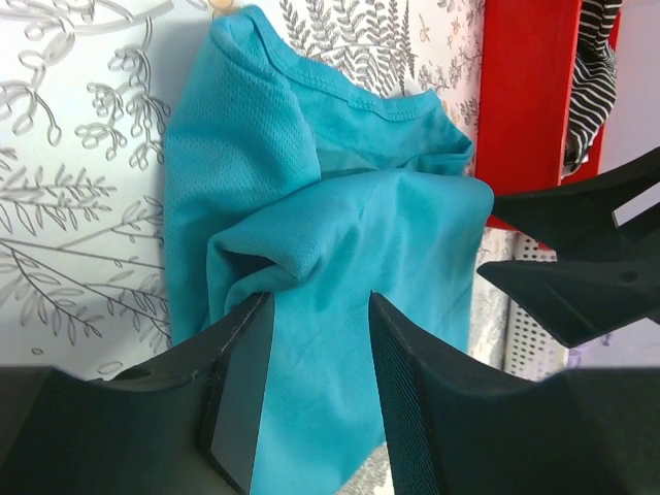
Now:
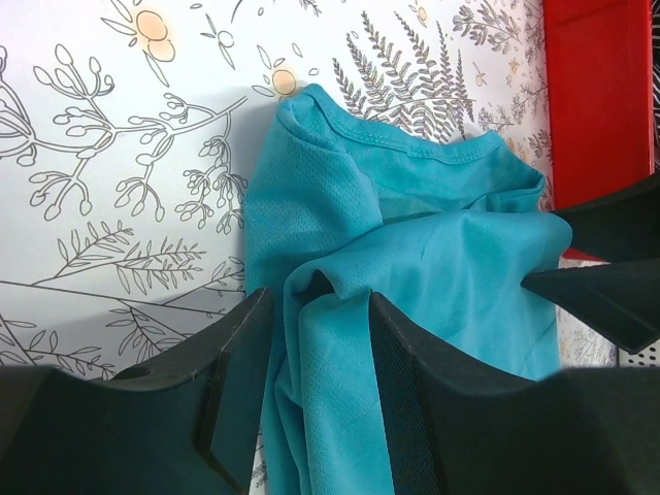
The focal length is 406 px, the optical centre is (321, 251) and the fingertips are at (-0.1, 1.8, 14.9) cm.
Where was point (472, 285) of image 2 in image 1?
[405, 246]
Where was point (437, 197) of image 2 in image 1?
[373, 153]
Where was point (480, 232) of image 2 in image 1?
[414, 194]
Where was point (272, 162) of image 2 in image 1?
[203, 91]
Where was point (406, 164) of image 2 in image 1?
[346, 114]
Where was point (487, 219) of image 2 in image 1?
[421, 180]
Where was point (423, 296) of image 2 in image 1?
[356, 255]
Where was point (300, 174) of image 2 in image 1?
[236, 110]
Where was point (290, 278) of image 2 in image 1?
[220, 234]
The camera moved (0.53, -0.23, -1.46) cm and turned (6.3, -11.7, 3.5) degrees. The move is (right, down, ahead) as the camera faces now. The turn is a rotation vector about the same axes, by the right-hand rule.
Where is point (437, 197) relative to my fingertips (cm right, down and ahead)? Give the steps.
Same point in image 1: (373, 153)
Lens distortion: small
Corrected for the turn = (373, 153) rotated by (-6.3, 11.7, -3.5) degrees = (454, 190)
Disparity in x = 454 - 437 = 17 px
Pixels from centre = 454 - 321 = 133 px
Depth = (focal length × move right - pixels from centre × move ahead) / disparity = (406 × 0.53 - 133 × (-1.46)) / 17 = (215.18 - (-194.18)) / 17 = 409.36 / 17 = 24.1 cm
Right of the camera = (x - centre x) × depth / focal length = (437 - 321) × 24.1 / 406 = 6.9 cm
Down from the camera = (y - centre y) × depth / focal length = (197 - 251) × 24.1 / 406 = -3.2 cm
From the fingertips = (right, down, depth) - fingertips = (6.9, -3.2, 24.1) - (-0.1, 1.8, 14.9) = (7.0, -5.0, 9.2) cm
Between the fingers? no
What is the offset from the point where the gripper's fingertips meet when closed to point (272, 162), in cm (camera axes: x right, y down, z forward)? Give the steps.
Same point in image 1: (203, 91)
Lens distortion: small, but the shift is too small to rely on once the turn is undone
Depth ≈ 15.9 cm
Right of the camera = (x - centre x) × depth / focal length = (272 - 321) × 15.9 / 406 = -1.9 cm
Down from the camera = (y - centre y) × depth / focal length = (162 - 251) × 15.9 / 406 = -3.5 cm
From the fingertips = (right, down, depth) - fingertips = (-1.9, -3.5, 15.9) - (-0.1, 1.8, 14.9) = (-1.8, -5.3, 1.0) cm
Between the fingers? no
